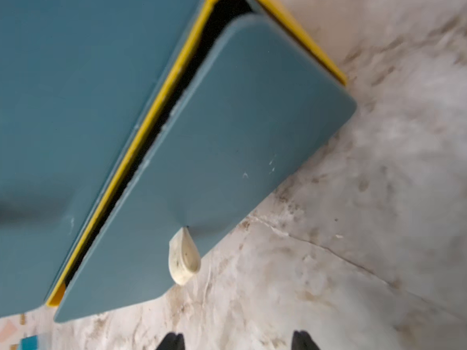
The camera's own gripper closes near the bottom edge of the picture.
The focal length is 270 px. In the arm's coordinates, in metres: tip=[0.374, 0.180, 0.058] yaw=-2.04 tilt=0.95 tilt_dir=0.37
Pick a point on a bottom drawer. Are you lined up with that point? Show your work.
Bottom drawer: pixel (263, 106)
Going straight down, the gripper lands at: (304, 318)
Offset right in the image ≈ 0.019 m (as if seen from straight overhead; perspective puts the point's pixel left of the landing spot)
Offset up in the image ≈ 0.075 m
Image right, in the arm's axes = (cos(yaw), sin(yaw)) = (cos(-2.04), sin(-2.04)) = (-0.452, -0.892)
Image up, in the arm's axes = (-sin(yaw), cos(yaw)) = (0.892, -0.452)
Move = offset right × image right + offset up × image up = 0.019 × (-0.452, -0.892) + 0.075 × (0.892, -0.452) = (0.058, -0.051) m
New position = tip + move = (0.374, 0.180) + (0.058, -0.051) = (0.432, 0.129) m
Length of the move = √(0.058² + (-0.051)²) = 0.077 m
Lined up (within 0.02 m)? 0.077 ≥ 0.02, so no
